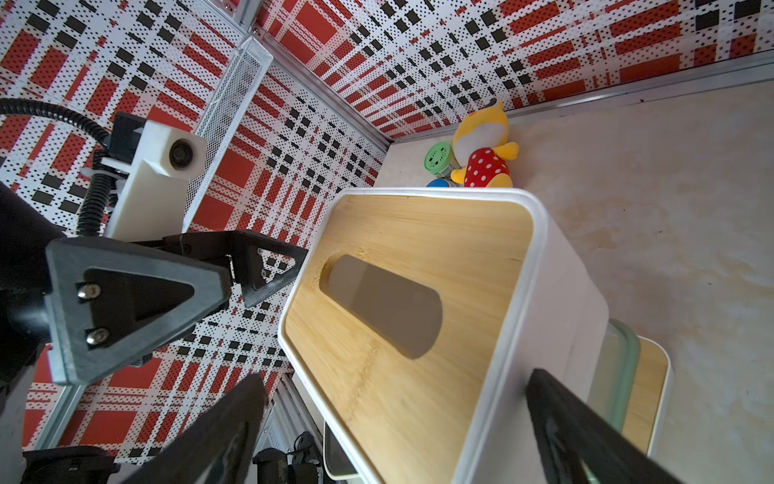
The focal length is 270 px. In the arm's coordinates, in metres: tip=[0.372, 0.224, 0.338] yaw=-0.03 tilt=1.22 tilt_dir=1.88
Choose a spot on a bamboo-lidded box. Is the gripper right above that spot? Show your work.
Bamboo-lidded box: at (444, 295)
Going straight down, the gripper lands at: (423, 398)
Offset right in the image: about 0.015 m
Offset up in the image: about 0.035 m
Image right, in the arm's axes = (cos(yaw), sin(yaw)) = (cos(-0.03), sin(-0.03)) = (1.000, -0.030)
Image up, in the arm's axes = (-sin(yaw), cos(yaw)) = (0.030, 1.000)
Move = offset right * image right + offset up * image up = 0.015 * (1.000, -0.030) + 0.035 * (0.030, 1.000) = (0.016, 0.035) m
New position = tip + move = (0.372, 0.224) + (0.016, 0.035) = (0.388, 0.259) m
Distance to move = sqrt(0.016^2 + 0.035^2) = 0.038 m
Lined up (within 0.02 m)? 0.038 >= 0.02, so no
